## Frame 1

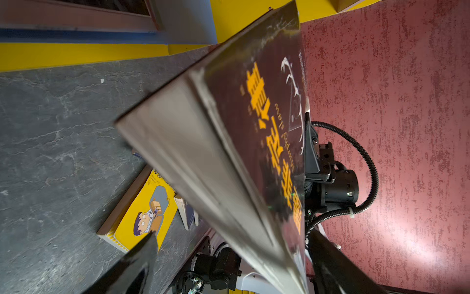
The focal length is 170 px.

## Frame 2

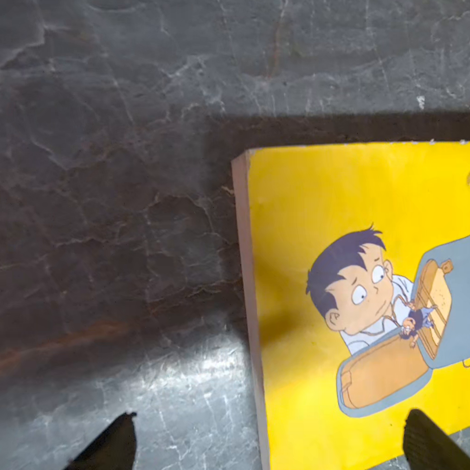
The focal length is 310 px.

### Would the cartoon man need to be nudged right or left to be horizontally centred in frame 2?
Left.

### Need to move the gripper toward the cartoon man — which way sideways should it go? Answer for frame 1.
Left.

